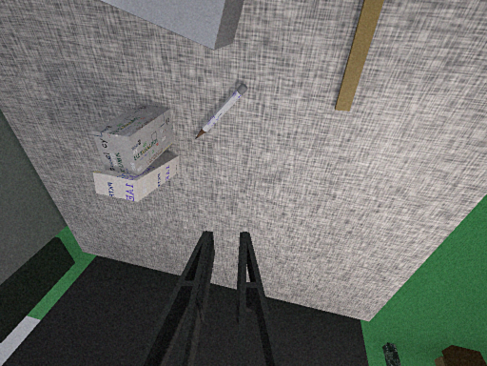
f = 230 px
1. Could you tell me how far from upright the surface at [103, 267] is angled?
0 deg
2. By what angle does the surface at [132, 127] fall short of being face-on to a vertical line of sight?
90 deg
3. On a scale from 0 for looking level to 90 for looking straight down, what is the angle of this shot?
52 deg
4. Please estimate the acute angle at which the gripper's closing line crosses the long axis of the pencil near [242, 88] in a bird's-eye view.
46 deg
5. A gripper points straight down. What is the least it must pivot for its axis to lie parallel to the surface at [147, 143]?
0 deg
